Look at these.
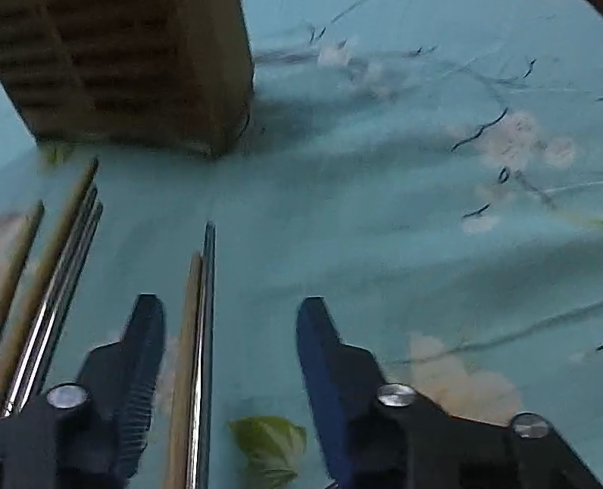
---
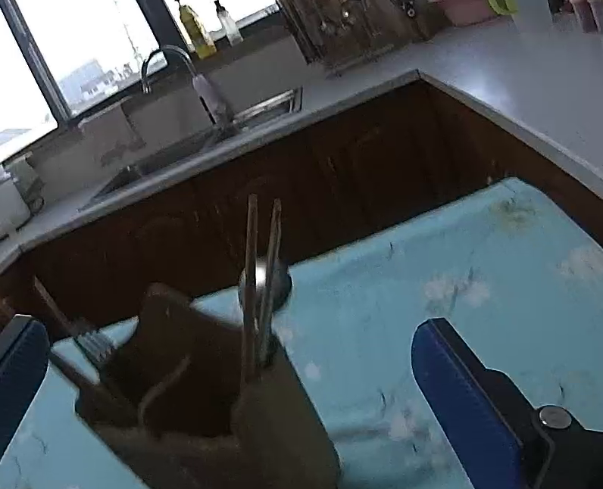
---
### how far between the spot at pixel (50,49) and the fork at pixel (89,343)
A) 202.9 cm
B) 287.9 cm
A) 202.9 cm

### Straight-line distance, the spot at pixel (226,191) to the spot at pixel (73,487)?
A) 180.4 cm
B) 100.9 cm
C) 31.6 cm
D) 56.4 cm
B) 100.9 cm

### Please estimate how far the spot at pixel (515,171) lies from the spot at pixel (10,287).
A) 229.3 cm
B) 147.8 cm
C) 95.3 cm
B) 147.8 cm

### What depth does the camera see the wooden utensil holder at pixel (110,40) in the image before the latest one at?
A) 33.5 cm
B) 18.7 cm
B) 18.7 cm

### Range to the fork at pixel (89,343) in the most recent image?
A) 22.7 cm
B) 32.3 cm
B) 32.3 cm

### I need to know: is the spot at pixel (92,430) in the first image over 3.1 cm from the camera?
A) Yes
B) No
A) Yes

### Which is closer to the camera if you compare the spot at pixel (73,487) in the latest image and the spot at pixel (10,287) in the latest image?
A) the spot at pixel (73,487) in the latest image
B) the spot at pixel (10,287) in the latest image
A) the spot at pixel (73,487) in the latest image

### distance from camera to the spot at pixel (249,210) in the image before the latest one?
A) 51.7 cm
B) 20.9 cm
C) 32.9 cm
B) 20.9 cm

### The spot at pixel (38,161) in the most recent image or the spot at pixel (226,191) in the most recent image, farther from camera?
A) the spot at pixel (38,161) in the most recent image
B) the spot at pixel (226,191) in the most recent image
A) the spot at pixel (38,161) in the most recent image

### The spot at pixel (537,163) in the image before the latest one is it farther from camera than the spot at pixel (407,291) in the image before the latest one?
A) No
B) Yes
B) Yes

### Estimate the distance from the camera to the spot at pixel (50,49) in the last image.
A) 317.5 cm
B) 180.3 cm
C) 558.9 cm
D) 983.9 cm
B) 180.3 cm

